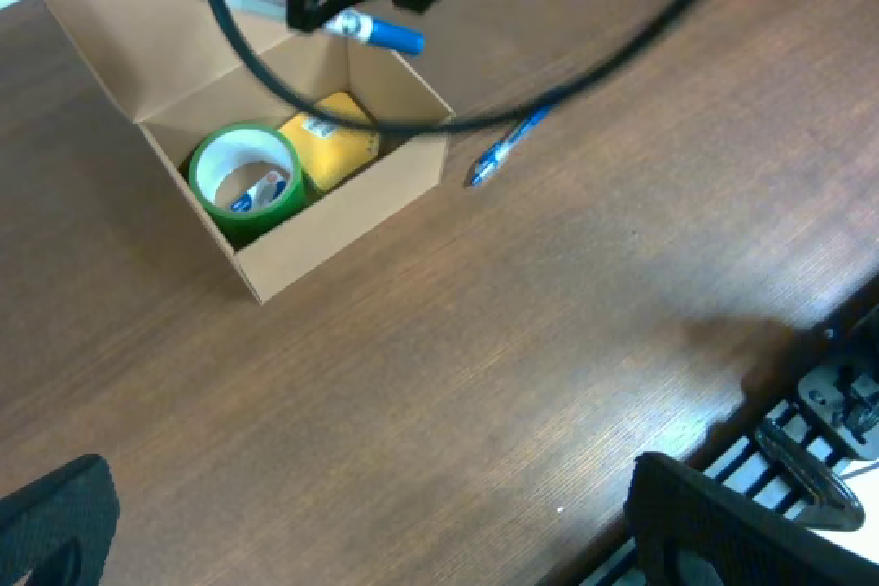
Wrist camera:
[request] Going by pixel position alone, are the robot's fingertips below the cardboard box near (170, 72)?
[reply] yes
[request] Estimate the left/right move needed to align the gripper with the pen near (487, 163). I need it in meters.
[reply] 0.098 right
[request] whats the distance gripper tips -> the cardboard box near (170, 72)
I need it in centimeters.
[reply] 38.4
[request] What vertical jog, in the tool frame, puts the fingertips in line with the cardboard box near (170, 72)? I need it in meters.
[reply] 0.048 up
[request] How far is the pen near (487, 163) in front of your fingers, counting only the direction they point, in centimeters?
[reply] 40.9
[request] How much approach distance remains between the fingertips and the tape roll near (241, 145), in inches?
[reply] 15.4
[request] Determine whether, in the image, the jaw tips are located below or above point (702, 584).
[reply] above
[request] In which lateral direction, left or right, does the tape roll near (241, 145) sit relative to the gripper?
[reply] left
